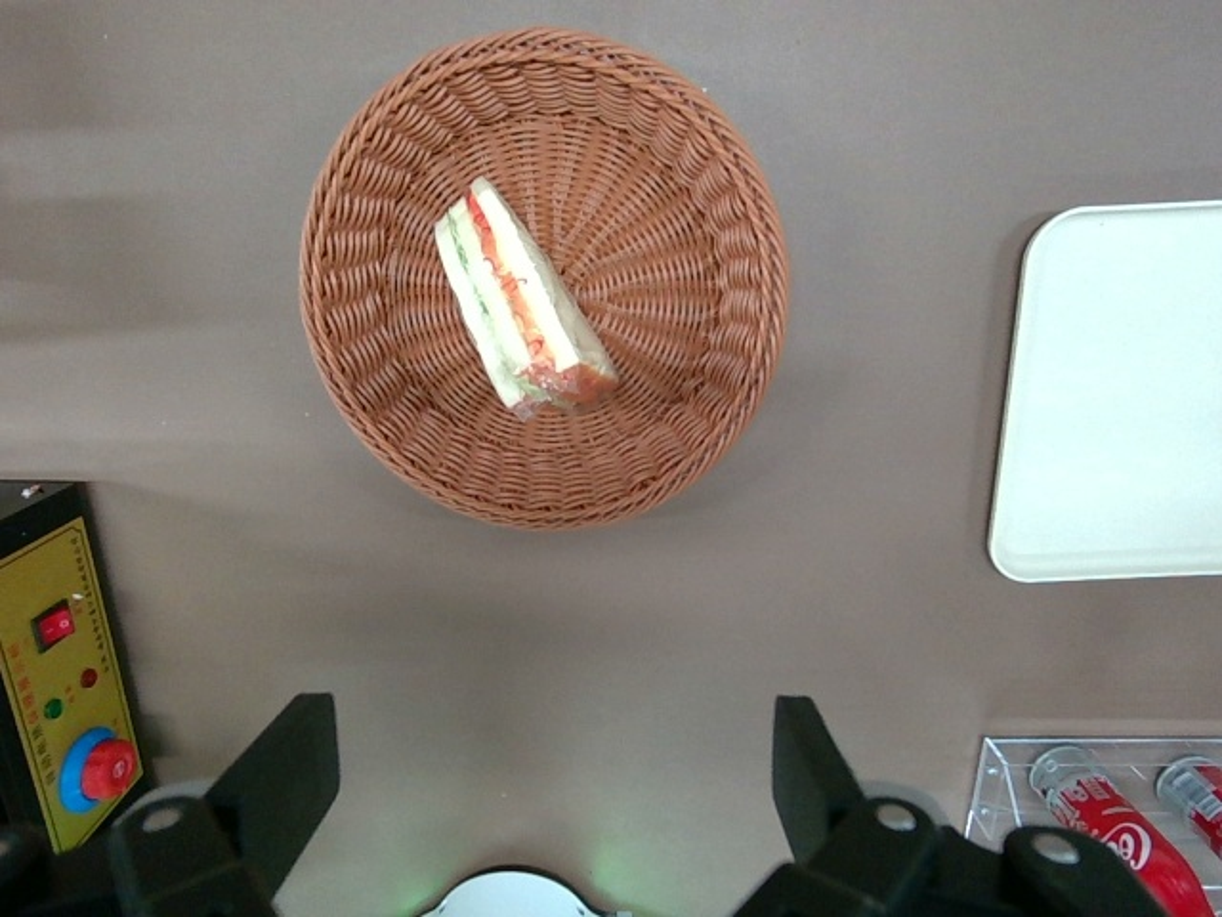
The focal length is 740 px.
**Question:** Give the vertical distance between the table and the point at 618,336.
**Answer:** 18 millimeters

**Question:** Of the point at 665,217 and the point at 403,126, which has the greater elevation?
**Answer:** the point at 403,126

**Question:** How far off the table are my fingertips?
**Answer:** 368 millimeters

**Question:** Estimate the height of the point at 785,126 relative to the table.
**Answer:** 0 millimeters

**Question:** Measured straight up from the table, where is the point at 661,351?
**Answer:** 16 millimeters

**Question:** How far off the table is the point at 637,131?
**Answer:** 22 millimeters

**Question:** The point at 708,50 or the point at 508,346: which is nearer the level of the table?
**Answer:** the point at 708,50

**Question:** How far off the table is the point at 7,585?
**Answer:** 87 millimeters

